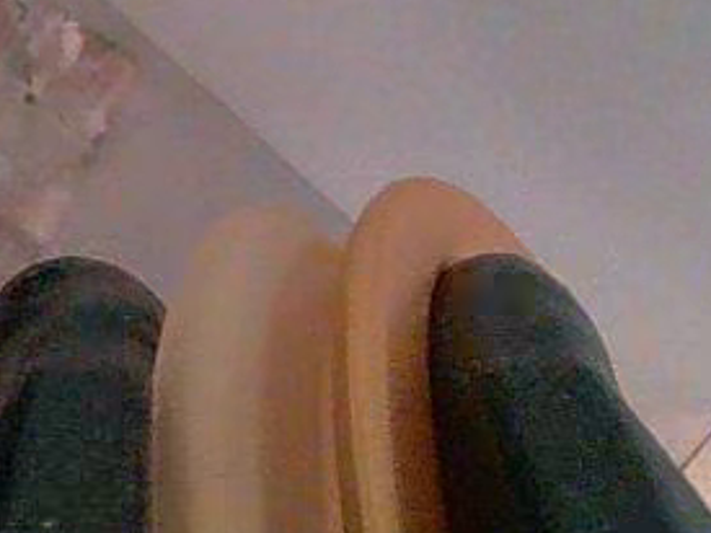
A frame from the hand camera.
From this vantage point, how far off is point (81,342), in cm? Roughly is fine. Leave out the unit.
8

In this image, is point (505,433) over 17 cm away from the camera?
no

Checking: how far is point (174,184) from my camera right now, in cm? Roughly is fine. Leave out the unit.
67

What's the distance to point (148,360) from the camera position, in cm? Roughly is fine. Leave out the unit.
8

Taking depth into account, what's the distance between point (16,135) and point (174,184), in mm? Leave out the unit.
106

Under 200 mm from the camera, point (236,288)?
yes

